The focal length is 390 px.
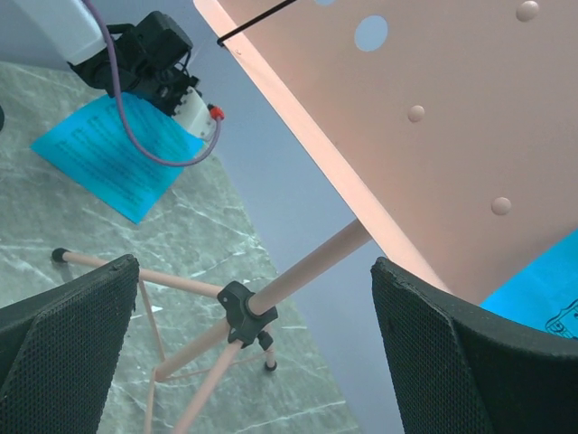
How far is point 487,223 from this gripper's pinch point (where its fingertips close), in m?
0.127

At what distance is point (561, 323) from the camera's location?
182 millimetres

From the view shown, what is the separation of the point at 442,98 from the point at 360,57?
0.178 feet

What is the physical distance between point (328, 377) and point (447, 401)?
0.704 metres

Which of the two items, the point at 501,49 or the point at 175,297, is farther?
the point at 175,297

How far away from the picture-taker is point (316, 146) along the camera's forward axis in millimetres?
231

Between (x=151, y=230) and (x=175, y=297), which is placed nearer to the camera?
(x=175, y=297)

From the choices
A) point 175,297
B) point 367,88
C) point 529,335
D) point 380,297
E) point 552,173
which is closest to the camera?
point 529,335

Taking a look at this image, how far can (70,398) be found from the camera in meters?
0.098

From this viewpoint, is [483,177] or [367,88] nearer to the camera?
[483,177]

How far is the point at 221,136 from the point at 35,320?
83.8 cm

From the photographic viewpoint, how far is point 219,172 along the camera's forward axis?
0.869 metres

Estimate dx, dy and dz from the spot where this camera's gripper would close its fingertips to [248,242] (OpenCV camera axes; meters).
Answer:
(-0.070, 0.035, 0.654)

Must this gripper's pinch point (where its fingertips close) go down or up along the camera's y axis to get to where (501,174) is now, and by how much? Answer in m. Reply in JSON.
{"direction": "up", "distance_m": 0.039}

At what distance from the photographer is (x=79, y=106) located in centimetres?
71.4

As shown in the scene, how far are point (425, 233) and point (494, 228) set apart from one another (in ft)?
0.109

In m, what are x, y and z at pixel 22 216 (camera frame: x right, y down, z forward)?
(-0.382, -0.001, 0.536)

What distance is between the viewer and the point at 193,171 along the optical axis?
81.6cm

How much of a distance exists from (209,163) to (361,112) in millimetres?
667

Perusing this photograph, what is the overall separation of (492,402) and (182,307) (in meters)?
0.602

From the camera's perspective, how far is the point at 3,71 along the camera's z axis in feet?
2.116

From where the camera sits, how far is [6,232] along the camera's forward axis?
1.674 ft

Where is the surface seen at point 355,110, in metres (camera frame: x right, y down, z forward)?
(0.039, -0.063, 0.235)

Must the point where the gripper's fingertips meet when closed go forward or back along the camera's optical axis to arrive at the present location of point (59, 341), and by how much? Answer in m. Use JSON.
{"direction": "back", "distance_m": 0.057}

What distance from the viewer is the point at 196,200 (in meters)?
0.774

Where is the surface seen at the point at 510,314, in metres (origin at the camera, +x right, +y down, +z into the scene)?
(0.102, 0.045, 0.186)

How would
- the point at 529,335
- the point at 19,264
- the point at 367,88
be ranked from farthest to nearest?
the point at 19,264 > the point at 367,88 > the point at 529,335
